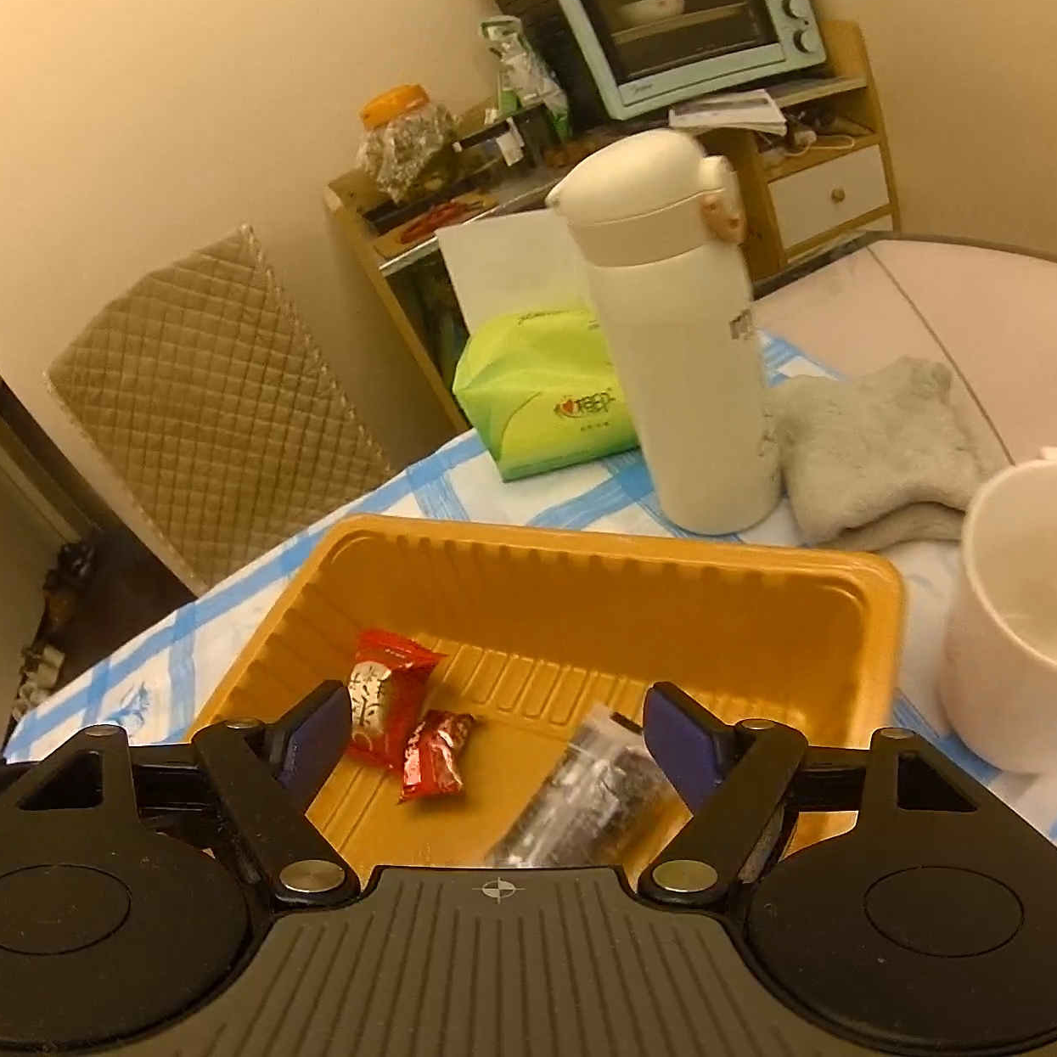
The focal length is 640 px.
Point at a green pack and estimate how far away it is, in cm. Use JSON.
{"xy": [534, 384], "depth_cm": 35.3}
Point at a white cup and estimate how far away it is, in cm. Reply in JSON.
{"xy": [1030, 683], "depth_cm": 12.7}
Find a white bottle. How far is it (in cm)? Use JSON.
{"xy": [671, 292], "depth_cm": 21.9}
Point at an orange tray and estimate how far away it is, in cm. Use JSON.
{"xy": [543, 621], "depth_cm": 27.9}
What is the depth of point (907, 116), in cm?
70.4
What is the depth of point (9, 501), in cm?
230.8
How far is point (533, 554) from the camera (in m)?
0.258
